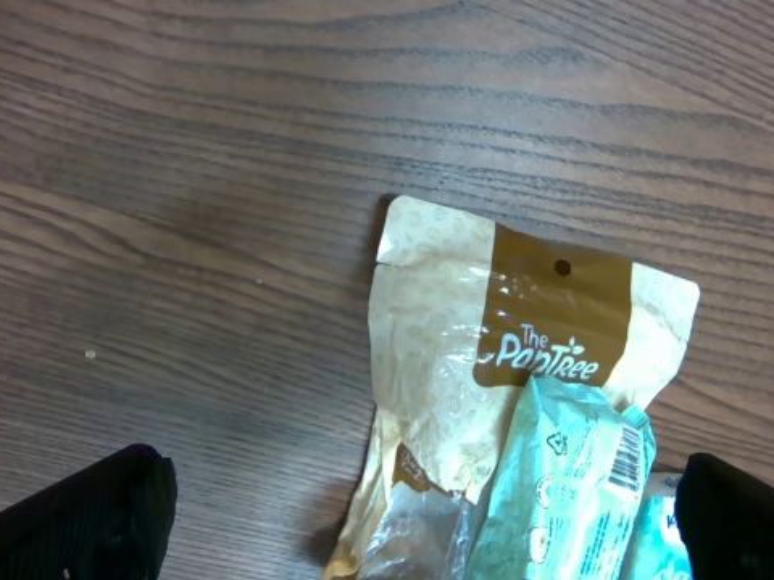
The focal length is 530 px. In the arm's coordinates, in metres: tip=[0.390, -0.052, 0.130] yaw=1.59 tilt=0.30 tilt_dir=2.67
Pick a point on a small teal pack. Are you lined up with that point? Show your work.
Small teal pack: pixel (574, 466)
Spot straight below the gripper: (377, 326)
Offset right in the picture ≈ 0.074 m
Offset up in the picture ≈ -0.052 m
Picture right, in the arm's axes = (cos(yaw), sin(yaw)) = (cos(1.59), sin(1.59)) = (-0.019, 1.000)
Picture up, in the arm's axes = (-sin(yaw), cos(yaw)) = (-1.000, -0.019)
Move = offset right × picture right + offset up × picture up = 0.074 × (-0.019, 1.000) + (-0.052) × (-1.000, -0.019) = (0.051, 0.075) m
Target = tip + move = (0.390, -0.052) + (0.051, 0.075) = (0.441, 0.023) m
Distance to move = √(0.051² + 0.075²) = 0.091 m
Lined up (within 0.02 m)? 0.091 ≥ 0.02, so no
